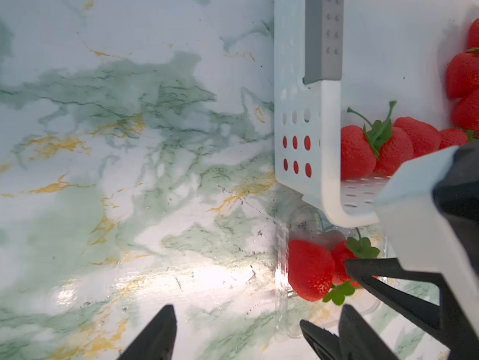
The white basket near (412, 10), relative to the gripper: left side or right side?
right

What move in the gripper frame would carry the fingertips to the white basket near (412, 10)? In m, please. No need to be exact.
right: 0.15m / up: 0.11m / forward: 0.21m

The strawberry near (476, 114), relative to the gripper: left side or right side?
right

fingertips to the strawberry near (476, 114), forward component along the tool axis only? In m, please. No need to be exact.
0.18m

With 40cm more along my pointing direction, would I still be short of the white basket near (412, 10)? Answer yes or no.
no

